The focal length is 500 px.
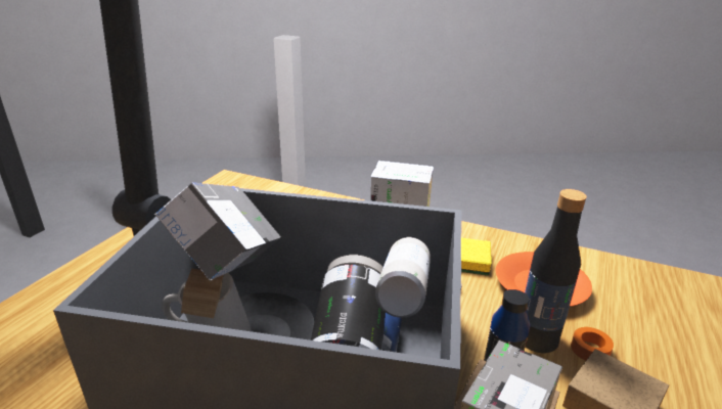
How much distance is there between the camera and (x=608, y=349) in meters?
0.676

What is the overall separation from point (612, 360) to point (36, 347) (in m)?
0.764

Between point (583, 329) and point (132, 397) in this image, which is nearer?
point (132, 397)

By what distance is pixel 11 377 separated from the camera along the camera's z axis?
636 millimetres

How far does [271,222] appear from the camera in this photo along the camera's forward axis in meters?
0.756

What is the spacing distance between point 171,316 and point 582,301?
1.959ft

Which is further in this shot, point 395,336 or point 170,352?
point 395,336

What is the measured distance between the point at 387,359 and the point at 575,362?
14.21 inches

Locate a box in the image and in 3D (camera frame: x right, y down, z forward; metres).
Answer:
(217, 227), at (-0.156, 0.025, 0.545)

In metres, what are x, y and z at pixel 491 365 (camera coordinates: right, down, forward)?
(0.115, 0.143, 0.442)

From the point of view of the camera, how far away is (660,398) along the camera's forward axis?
1.902ft

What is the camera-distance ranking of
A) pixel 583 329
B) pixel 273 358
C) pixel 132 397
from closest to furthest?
pixel 273 358, pixel 132 397, pixel 583 329

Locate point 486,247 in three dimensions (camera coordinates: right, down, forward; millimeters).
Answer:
(220, 77, 883)

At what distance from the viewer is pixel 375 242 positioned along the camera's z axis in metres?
0.740

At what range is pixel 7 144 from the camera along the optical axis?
85.88 inches

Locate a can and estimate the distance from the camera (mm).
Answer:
(404, 278), 520 mm

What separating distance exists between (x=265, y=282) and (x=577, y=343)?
1.553ft

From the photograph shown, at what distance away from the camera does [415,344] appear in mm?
700

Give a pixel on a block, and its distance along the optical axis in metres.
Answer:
(200, 294), 0.558 metres

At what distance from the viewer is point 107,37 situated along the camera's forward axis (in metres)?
0.616
